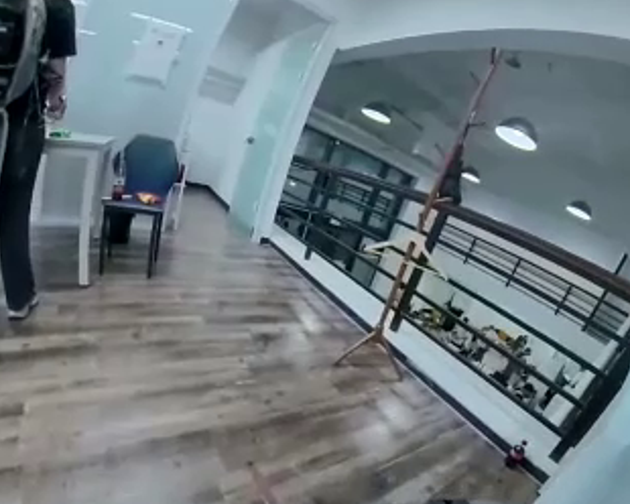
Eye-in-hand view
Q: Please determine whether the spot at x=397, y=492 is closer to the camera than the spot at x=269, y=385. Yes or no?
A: yes
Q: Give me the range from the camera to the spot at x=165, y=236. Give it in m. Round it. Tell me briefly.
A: The camera is separated from the spot at x=165, y=236 by 3.0 m.
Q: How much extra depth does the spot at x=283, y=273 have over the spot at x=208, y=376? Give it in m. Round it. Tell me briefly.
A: Depth-wise, the spot at x=283, y=273 exceeds the spot at x=208, y=376 by 1.5 m.
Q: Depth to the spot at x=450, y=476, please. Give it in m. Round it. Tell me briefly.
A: The z-distance from the camera to the spot at x=450, y=476 is 0.9 m.
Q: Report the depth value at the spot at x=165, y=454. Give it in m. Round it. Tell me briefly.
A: The spot at x=165, y=454 sits 0.9 m from the camera.
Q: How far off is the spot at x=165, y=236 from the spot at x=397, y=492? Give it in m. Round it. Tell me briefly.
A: From the spot at x=397, y=492 to the spot at x=165, y=236 it is 2.8 m.
